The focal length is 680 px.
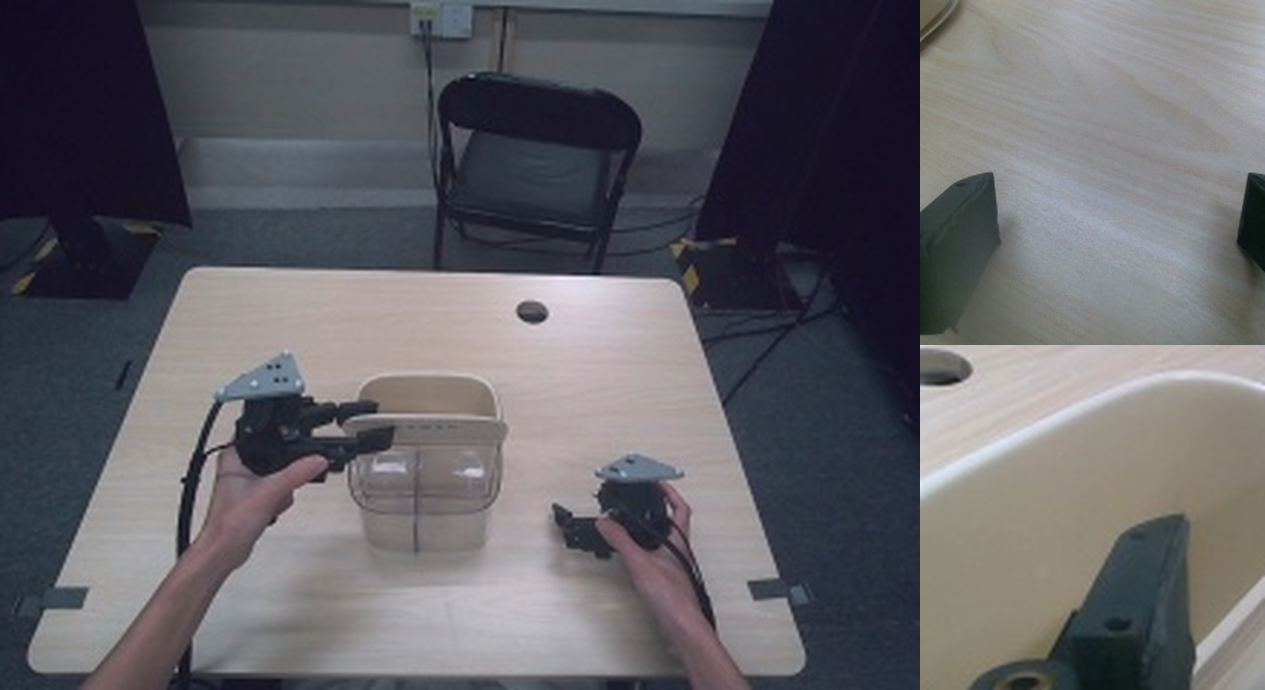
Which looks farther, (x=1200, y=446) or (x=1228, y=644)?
(x=1200, y=446)

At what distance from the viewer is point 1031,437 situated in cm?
18.6

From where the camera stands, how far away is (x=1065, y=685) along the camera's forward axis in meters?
0.07

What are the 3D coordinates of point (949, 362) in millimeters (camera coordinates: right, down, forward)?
(-92, -104, 490)

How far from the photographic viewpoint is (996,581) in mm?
191

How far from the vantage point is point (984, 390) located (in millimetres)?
466

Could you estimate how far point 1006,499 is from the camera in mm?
185

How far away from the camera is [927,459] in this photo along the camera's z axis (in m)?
0.40

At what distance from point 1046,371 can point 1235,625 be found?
39.1cm

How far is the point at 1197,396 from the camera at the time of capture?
22.3cm

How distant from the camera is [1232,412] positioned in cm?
22.4

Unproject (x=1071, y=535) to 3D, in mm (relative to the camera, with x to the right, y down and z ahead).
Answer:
(-5, 5, 210)

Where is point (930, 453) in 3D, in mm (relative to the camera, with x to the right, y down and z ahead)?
(-87, -36, 410)

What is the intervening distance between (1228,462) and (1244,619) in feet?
0.34

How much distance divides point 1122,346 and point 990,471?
0.39 m

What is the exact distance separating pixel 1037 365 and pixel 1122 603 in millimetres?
438

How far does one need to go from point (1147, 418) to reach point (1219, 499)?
4.1 centimetres

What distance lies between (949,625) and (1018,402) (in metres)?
0.30

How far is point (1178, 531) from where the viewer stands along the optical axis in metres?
0.10
